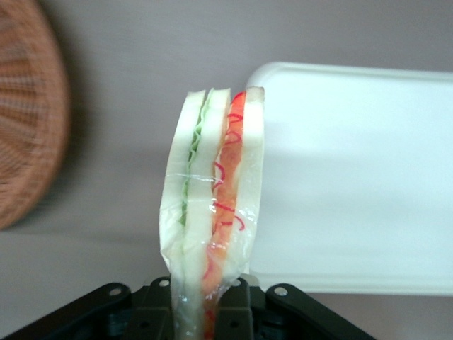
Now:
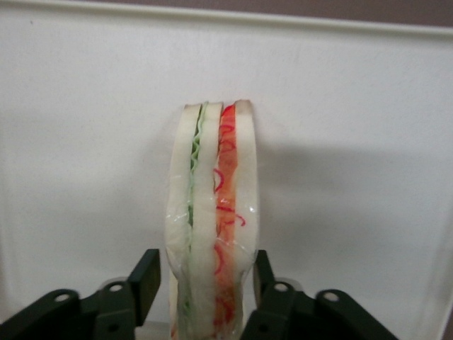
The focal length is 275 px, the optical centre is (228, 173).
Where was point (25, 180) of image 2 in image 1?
[275, 180]
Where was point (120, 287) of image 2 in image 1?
on the gripper
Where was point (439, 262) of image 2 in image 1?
out of view
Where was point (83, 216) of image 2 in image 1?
[308, 203]
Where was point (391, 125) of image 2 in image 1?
out of view
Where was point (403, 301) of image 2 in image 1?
out of view
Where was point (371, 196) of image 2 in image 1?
out of view
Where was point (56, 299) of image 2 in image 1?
on the gripper
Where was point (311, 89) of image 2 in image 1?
out of view
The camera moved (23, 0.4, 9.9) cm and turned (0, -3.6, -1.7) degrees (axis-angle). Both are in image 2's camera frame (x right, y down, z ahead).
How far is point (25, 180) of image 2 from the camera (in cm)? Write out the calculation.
Match in image 1: (275, 180)
Lens distortion: small
Without the rotation = (275, 180) rotated by (0, 3.6, 1.7) degrees = (293, 182)
Shift in x = 293 − 25 = 268 px
Pixels from centre = 293 − 228 = 65 px
Depth = (focal length × move right − pixels from centre × move ahead) ÷ shift = (275 × 23 − 65 × 9.9) ÷ 268 = (6325 − 643.5) ÷ 268 = 5681.5 ÷ 268 = 21.2 cm
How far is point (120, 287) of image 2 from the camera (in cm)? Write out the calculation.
Match in image 1: it moves with the camera, so can't triangulate
Depth ≈ 11.6 cm
